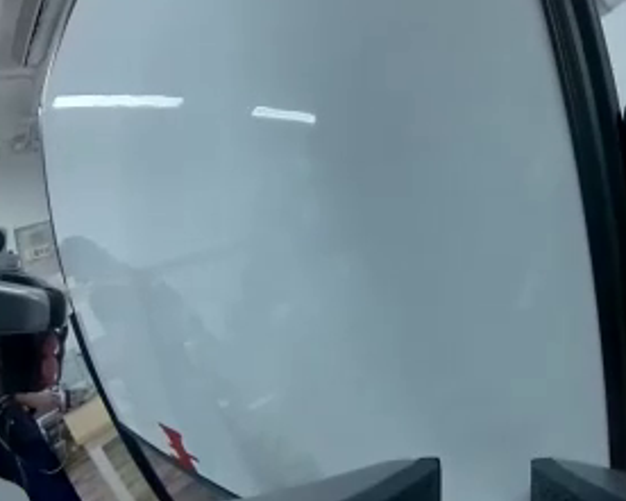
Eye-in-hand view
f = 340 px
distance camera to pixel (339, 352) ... 0.22 m
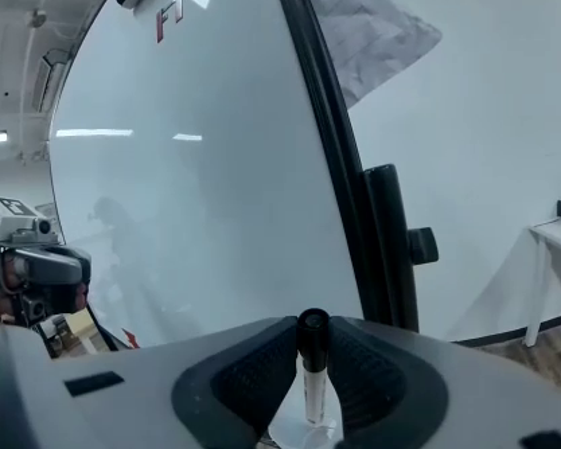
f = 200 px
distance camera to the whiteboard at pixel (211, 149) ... 0.18 m
